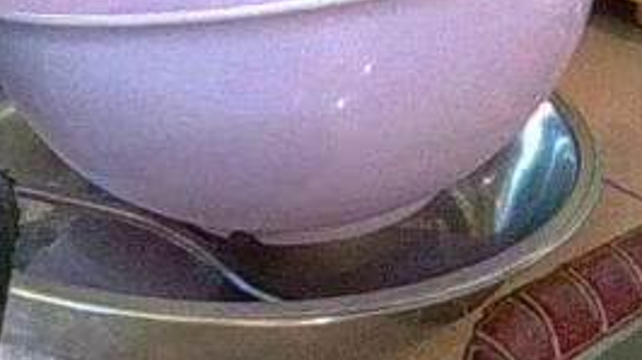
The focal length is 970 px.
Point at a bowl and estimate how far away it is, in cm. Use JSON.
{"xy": [288, 59], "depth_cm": 16.4}
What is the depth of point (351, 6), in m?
0.160
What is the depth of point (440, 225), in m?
0.234
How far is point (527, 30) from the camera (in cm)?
17.9
